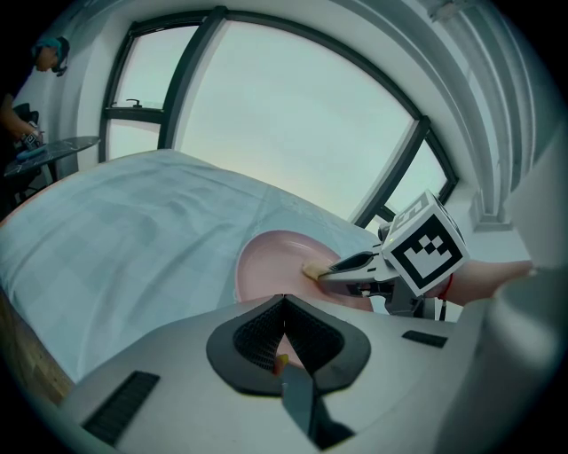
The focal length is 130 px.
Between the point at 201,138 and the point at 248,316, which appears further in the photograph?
the point at 201,138

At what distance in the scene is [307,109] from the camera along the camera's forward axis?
2.258 ft

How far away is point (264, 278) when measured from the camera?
20.1cm

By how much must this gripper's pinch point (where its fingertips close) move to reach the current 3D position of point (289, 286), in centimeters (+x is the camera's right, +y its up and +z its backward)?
(0.2, -4.7, -10.3)

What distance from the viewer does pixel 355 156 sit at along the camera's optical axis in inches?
33.36

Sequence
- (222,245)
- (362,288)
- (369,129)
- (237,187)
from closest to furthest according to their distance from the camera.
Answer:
(362,288)
(222,245)
(237,187)
(369,129)

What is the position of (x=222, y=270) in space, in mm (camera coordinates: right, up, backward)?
(-91, -64, -182)

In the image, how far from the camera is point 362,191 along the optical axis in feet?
3.25

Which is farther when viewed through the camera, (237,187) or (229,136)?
(229,136)

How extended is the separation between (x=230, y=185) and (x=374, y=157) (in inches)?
41.35

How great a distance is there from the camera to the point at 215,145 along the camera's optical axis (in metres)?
0.79

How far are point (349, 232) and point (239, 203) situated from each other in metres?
0.51

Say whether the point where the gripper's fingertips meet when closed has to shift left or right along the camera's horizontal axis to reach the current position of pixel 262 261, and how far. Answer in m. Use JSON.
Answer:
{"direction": "left", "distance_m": 0.045}

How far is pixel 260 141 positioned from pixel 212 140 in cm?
34.2

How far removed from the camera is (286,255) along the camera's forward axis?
26.7 centimetres

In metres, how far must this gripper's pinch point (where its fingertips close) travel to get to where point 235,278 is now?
0.07

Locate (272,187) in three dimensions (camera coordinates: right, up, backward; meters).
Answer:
(-0.054, 0.195, -0.632)

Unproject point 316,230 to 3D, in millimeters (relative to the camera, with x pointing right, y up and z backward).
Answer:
(108, -12, -441)

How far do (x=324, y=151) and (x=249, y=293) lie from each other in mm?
970

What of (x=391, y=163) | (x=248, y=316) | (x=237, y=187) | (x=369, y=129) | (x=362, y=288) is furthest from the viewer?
(x=391, y=163)

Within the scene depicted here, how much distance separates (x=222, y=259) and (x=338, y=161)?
98.9cm

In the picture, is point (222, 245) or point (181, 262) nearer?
point (181, 262)

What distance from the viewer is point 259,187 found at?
0.55m

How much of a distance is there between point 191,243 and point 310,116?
3.171ft

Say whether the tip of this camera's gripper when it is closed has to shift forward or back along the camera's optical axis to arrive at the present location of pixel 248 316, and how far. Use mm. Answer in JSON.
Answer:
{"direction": "back", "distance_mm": 44}

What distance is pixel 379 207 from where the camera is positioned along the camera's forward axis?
96.9cm

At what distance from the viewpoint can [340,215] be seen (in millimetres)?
1110
